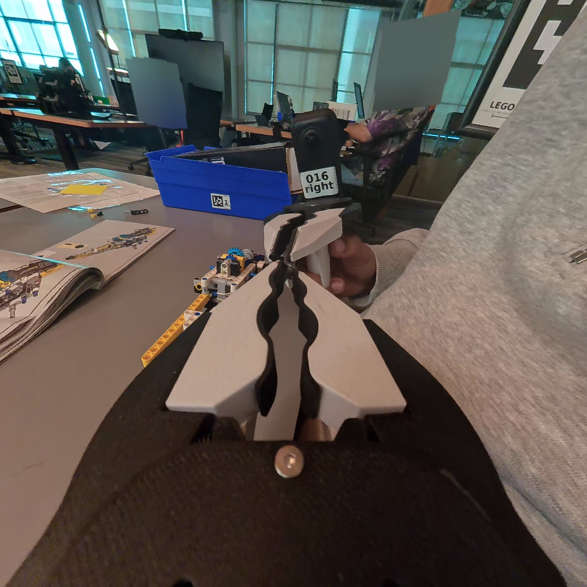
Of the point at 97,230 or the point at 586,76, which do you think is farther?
the point at 97,230

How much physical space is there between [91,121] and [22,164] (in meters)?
2.50

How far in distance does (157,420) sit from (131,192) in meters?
0.70

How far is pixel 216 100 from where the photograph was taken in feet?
7.27

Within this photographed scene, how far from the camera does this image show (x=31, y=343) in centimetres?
22.4

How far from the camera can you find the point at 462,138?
3.66 metres

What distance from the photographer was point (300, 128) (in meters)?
0.24

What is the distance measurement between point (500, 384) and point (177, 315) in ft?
0.91

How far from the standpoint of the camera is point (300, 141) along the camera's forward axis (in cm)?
24.4

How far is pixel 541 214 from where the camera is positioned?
0.15 m

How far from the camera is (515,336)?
0.14 meters

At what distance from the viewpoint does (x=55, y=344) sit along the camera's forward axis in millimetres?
226

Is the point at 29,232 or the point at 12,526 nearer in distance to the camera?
the point at 12,526

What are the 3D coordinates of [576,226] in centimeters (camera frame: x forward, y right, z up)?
(13.3, 15.3, 3.6)

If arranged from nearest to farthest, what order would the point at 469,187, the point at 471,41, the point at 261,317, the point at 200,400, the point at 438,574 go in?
the point at 438,574 < the point at 200,400 < the point at 261,317 < the point at 469,187 < the point at 471,41

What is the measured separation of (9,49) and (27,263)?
8.17 m

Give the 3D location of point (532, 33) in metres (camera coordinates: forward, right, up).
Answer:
(0.458, 0.445, 0.483)

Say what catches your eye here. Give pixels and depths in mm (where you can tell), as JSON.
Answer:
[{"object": "blue bin", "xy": [222, 187], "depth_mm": 497}, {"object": "long yellow beam", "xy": [174, 330]}, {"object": "partly built Lego model", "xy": [228, 273], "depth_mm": 264}, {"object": "open instruction book", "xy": [47, 286], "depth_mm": 250}]
